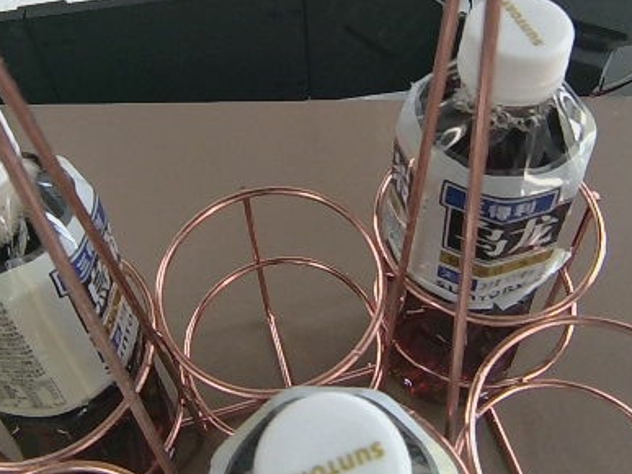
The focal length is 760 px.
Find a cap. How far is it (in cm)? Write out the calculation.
Location: (333, 458)
Edge pixels: (255, 455), (407, 455)
Apparent span = 407 - 255 = 152 px
True span ≈ 2.9 cm
Depth = focal length × true span / apparent span = 760 × 2.9 / 152 = 14.5 cm
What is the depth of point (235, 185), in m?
0.455
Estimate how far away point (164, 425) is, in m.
0.320
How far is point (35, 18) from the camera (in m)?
0.496
